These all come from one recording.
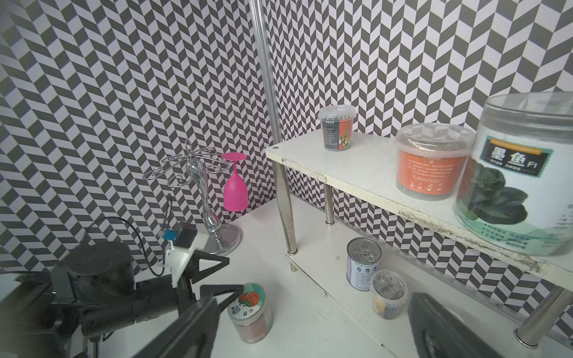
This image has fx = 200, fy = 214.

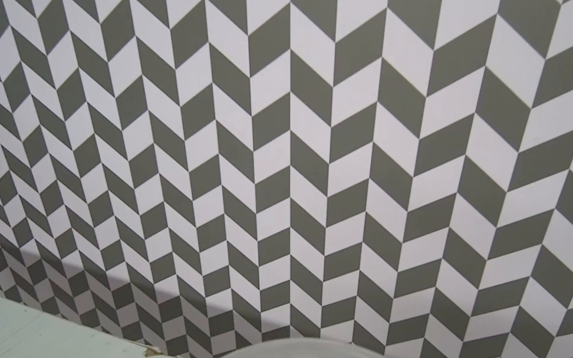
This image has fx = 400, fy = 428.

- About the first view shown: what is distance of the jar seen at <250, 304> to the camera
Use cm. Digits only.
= 41.6
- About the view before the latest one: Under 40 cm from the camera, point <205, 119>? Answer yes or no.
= no
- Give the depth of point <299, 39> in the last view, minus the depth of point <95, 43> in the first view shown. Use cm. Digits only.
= -23.0
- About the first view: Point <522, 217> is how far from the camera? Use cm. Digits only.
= 14.8
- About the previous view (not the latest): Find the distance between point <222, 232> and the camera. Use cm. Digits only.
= 70.6
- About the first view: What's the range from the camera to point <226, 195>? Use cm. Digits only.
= 63.3
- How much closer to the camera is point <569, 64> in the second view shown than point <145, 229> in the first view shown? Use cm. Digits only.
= 44.2
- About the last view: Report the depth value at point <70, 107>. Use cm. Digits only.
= 30.5
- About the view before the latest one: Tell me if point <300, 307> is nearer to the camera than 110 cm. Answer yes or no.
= yes
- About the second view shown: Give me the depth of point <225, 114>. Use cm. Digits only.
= 26.3
